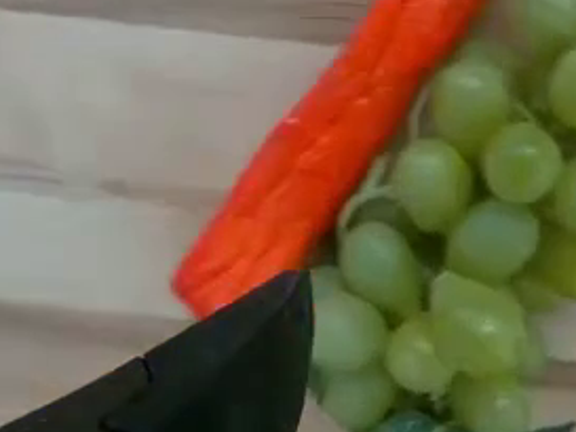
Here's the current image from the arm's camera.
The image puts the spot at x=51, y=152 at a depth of 21.0cm.
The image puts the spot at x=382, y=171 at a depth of 17.5cm.
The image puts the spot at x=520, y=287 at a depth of 16.2cm.
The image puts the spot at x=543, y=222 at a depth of 15.2cm.
